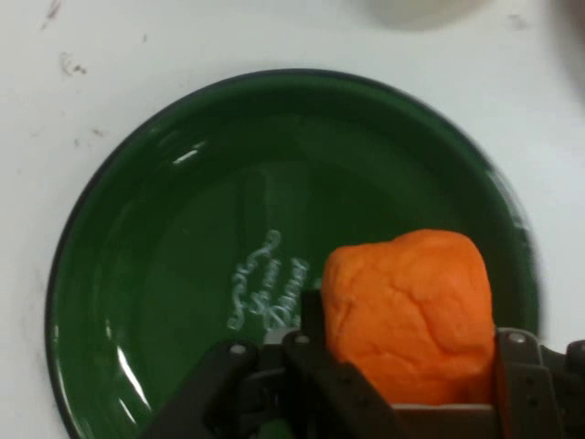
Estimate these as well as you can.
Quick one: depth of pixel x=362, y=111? 265 mm.
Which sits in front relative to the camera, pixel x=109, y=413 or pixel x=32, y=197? Pixel x=109, y=413.
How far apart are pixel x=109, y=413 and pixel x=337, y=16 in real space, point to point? 234 mm.
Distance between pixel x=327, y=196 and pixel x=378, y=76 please 71 mm.
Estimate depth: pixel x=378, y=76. 294 mm.
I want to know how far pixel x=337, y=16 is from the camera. 302 mm.
